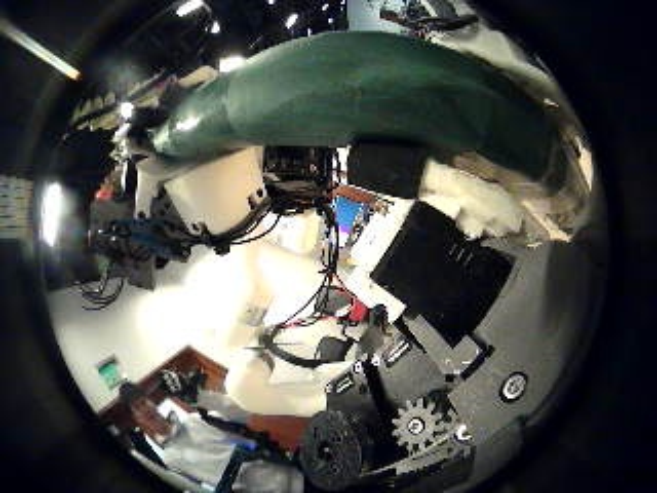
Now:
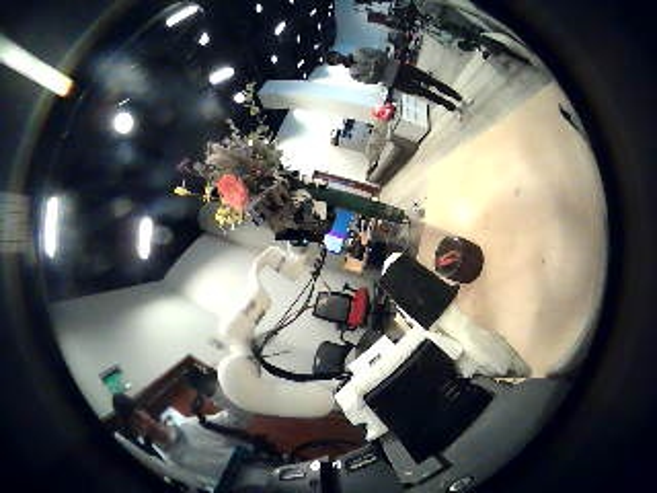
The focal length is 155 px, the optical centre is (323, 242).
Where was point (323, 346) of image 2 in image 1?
[324, 340]
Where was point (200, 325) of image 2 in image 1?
[200, 316]
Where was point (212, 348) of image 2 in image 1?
[212, 339]
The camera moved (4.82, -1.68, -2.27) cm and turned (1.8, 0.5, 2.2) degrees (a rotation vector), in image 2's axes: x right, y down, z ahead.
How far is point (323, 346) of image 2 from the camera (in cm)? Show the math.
In image 1: (324, 340)
Lens distortion: too large to triangulate
Depth by eye ≈ 146.0 cm
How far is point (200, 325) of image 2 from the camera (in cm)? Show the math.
In image 1: (200, 316)
Lens distortion: too large to triangulate
Depth by eye ≈ 151.5 cm
